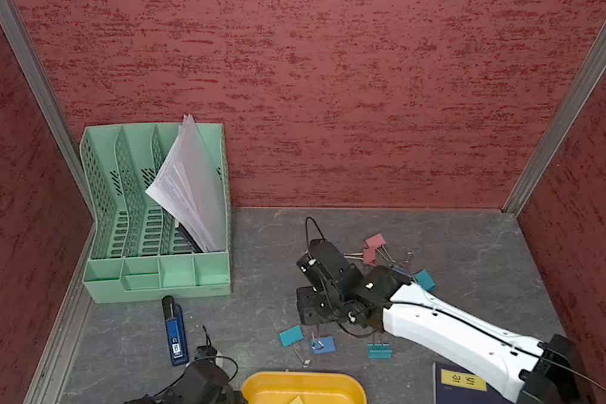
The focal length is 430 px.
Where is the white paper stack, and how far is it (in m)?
(187, 188), 0.951 m
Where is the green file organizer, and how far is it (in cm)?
(137, 251), 112.0 cm
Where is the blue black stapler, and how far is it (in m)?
(175, 321), 0.950 m
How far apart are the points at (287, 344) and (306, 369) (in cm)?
7.0
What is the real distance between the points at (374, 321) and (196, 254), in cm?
55.0
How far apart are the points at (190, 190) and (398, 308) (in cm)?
57.7
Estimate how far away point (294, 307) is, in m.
1.031
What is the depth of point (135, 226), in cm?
112.1
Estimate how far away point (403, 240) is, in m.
1.178
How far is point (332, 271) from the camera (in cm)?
63.2
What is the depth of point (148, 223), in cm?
119.8
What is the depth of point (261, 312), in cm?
102.1
